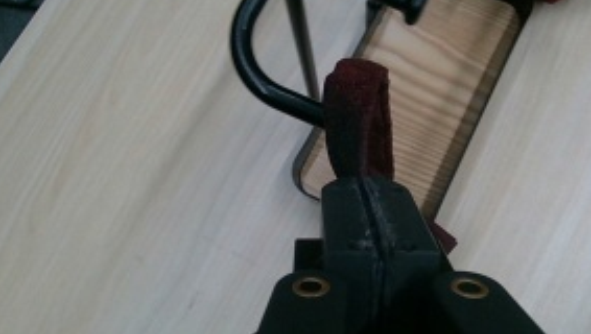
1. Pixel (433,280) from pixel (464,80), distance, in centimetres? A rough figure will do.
28 centimetres
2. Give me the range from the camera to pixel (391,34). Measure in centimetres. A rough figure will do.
34 centimetres
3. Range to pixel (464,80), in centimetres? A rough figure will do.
32 centimetres
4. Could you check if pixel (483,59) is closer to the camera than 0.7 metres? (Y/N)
Y
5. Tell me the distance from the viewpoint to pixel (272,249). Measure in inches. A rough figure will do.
13 inches
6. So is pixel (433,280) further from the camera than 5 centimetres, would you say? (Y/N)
Y
